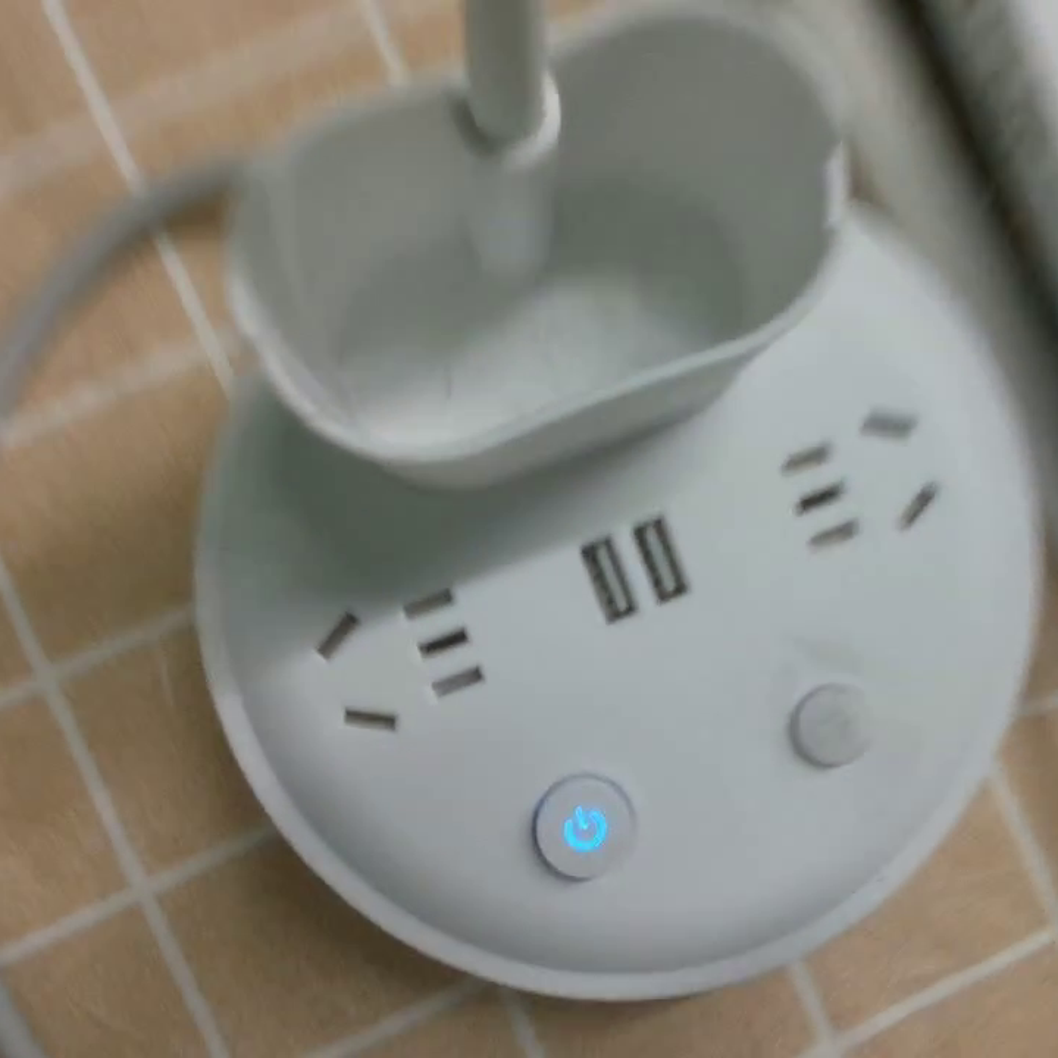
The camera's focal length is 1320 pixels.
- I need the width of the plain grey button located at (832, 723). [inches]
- Approximately 0.5in.
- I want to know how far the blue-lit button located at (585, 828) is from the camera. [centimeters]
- Approximately 21.0cm.
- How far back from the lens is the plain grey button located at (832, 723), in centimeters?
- Approximately 21.9cm.
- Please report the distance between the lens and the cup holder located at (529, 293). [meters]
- Approximately 0.204m.
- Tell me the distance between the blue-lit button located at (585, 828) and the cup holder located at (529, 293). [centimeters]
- Approximately 8.4cm.
